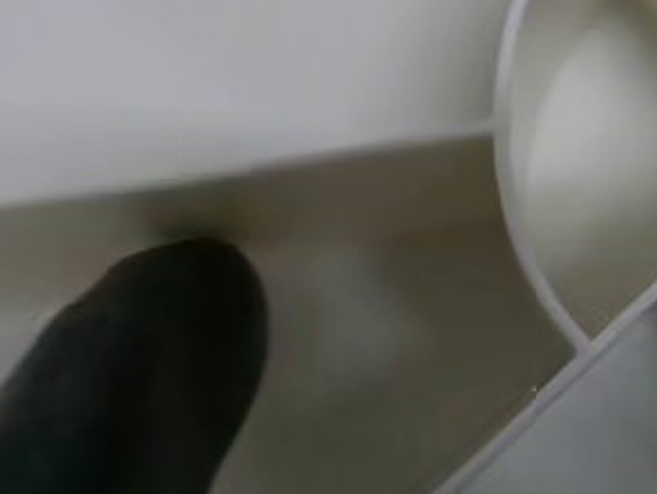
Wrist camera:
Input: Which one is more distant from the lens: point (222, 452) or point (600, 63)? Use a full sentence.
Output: As for point (222, 452) and point (600, 63), the farther away is point (600, 63).
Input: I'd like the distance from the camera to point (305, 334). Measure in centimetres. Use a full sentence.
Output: Point (305, 334) is at a depth of 10.3cm.
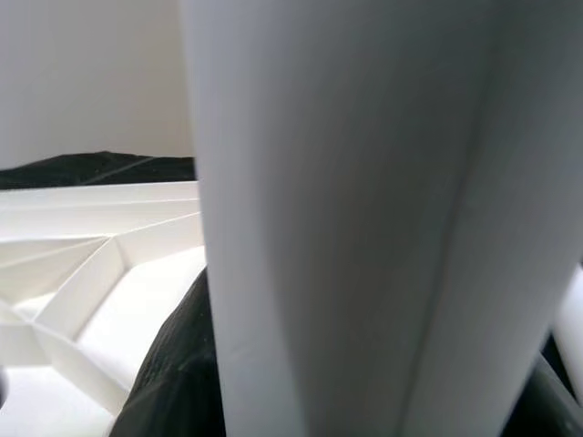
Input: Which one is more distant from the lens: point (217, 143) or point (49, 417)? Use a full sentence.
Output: As for point (217, 143) and point (49, 417), the farther away is point (49, 417).
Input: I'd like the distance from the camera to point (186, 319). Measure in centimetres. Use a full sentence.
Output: Point (186, 319) is at a depth of 7.3cm.
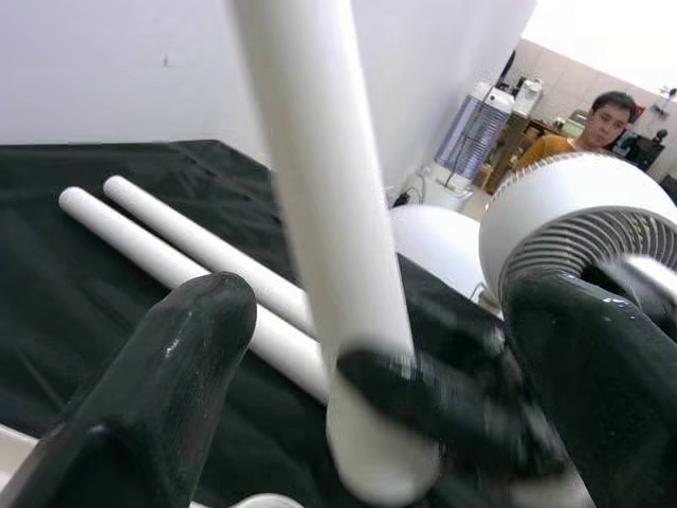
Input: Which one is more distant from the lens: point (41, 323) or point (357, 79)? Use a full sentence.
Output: As for point (41, 323) and point (357, 79), the farther away is point (41, 323).
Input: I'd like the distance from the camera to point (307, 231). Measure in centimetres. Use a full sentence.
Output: Point (307, 231) is at a depth of 13.4cm.
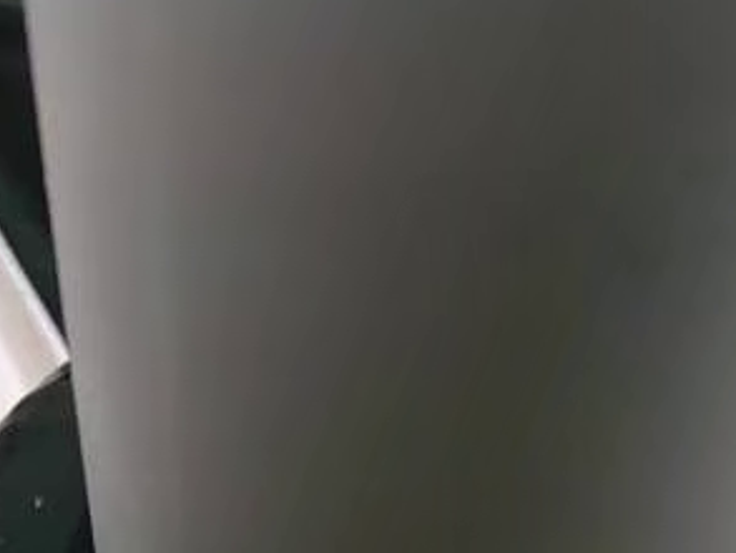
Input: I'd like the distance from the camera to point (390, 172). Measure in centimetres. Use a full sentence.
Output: Point (390, 172) is at a depth of 4.8cm.
